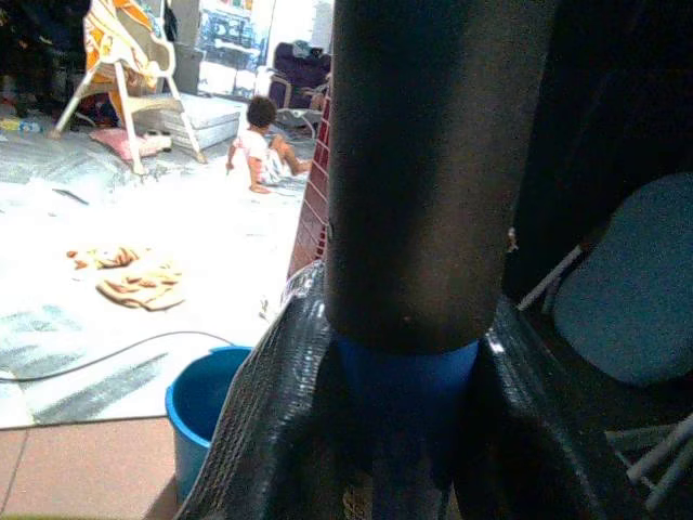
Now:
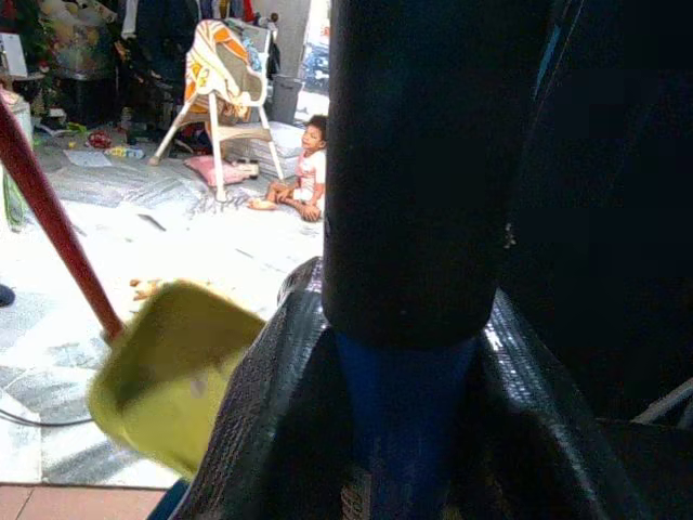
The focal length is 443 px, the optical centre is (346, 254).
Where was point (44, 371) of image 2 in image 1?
[5, 337]
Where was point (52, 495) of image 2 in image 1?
[47, 433]
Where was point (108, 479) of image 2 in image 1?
[97, 415]
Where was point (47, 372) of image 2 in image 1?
[7, 337]
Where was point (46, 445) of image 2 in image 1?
[28, 396]
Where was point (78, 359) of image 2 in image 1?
[35, 324]
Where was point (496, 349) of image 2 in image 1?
on the gripper
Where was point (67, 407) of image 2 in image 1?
[38, 365]
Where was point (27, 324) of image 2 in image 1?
out of view
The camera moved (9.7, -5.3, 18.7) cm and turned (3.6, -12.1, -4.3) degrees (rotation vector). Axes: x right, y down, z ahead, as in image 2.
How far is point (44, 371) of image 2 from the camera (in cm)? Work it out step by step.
In image 1: (5, 337)
Lens distortion: small
Corrected for the turn = (5, 337) rotated by (-3.6, 12.1, 4.3) degrees = (127, 334)
Parallax in x = 127 - 44 = 83 px
Pixels from centre = 127 - 346 = -219 px
Depth = (focal length * move right - pixels from centre * move ahead) / parallax = (443 * 9.7 - (-219) * 18.7) / 83 = (4297.1 - (-4095.3)) / 83 = 8392.4 / 83 = 101.1 cm
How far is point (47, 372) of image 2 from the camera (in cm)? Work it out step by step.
In image 1: (7, 337)
Lens distortion: small
Corrected for the turn = (7, 337) rotated by (-3.6, 12.1, 4.3) degrees = (128, 334)
Parallax in x = 128 - 47 = 81 px
Pixels from centre = 128 - 346 = -218 px
Depth = (focal length * move right - pixels from centre * move ahead) / parallax = (443 * 9.7 - (-218) * 18.7) / 81 = (4297.1 - (-4076.6)) / 81 = 8373.7 / 81 = 103.4 cm
